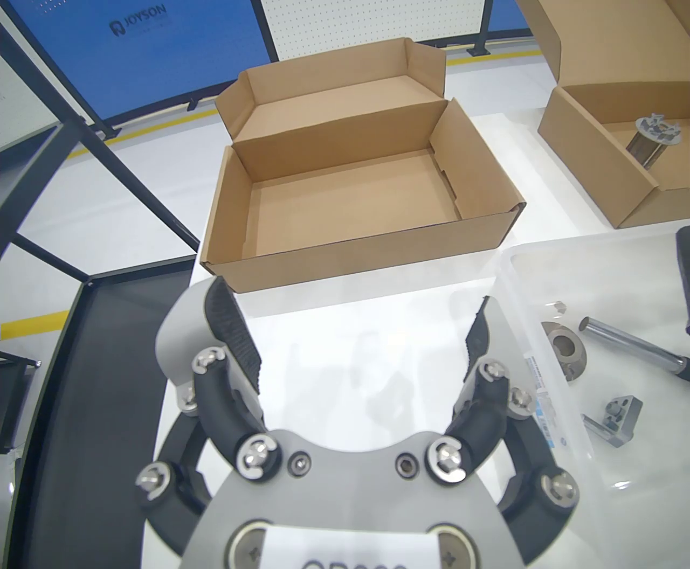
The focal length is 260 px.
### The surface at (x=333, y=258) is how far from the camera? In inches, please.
Approximately 10.8 inches

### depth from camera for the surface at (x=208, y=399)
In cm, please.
Approximately 7.6 centimeters

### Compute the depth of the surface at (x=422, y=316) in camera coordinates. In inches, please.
Approximately 10.7 inches

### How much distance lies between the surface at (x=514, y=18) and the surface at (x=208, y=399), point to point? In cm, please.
Approximately 254.6 centimeters

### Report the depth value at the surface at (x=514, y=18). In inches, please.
Approximately 57.7 inches

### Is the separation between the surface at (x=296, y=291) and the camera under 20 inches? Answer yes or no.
Yes

